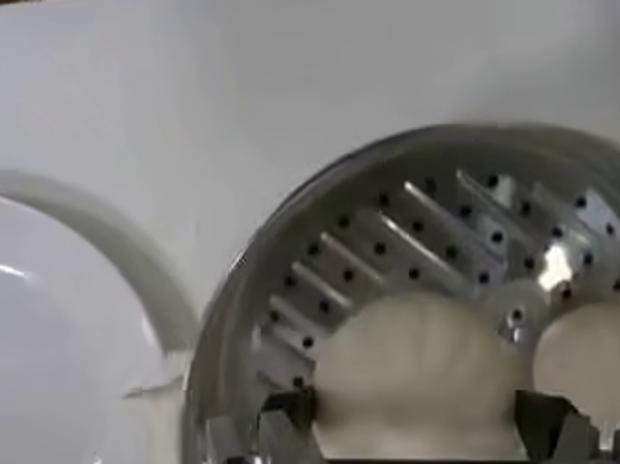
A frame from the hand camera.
what is distance of pixel 158,405 to the camera
306 mm.

what is distance of pixel 539,89 to the camera
467 mm.

what is distance of pixel 10,180 to the camera
487 mm.

what is distance of pixel 602,405 to the camera
308 mm.

what is distance of pixel 167,195 to the camera
486 mm.

